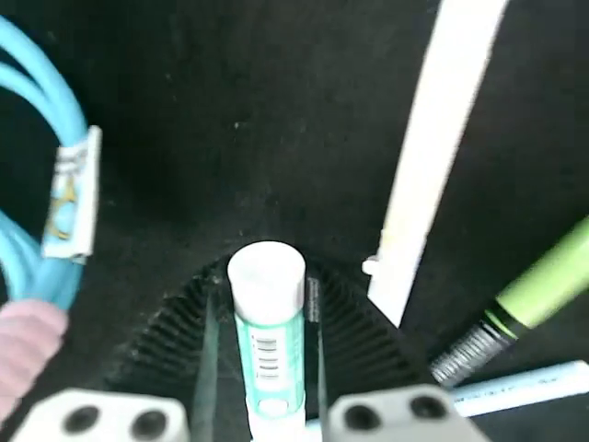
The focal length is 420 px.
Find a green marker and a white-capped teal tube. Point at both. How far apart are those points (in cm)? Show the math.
Green marker: pixel (557, 278), depth ≈ 12.5 cm
White-capped teal tube: pixel (267, 271), depth ≈ 11.8 cm
Difference across the image ≈ 8.6 cm
Depth difference = 12.5 - 11.8 = 0.7 cm
Straight-line distance = √(difference across the image² + depth difference²) = √(8.6² + 0.7²) = 8.6 cm
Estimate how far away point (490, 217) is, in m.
0.128
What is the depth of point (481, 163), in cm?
12.0
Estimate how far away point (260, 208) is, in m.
0.131
